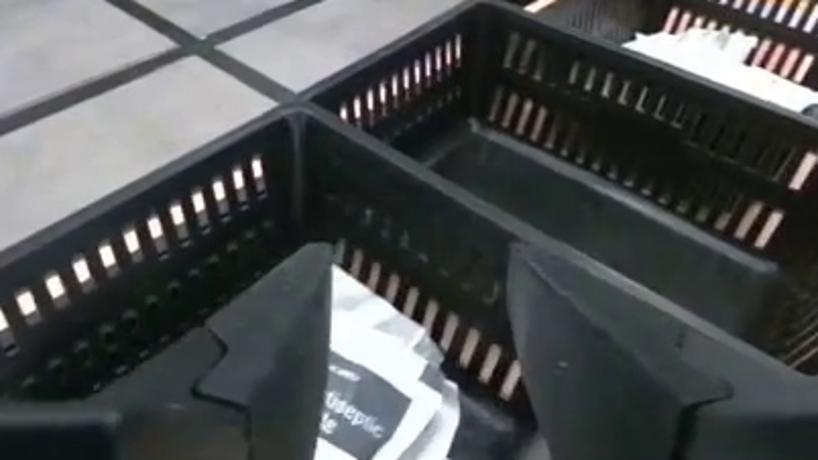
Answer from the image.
How far is the basket at (723,198) beyond where the jaws currently end, along the gripper axis? A rough figure will do.

5 in.

How far sideways must you move the gripper to be aligned with the basket at (723,198)? A rough figure will do.

Right: 5 in.

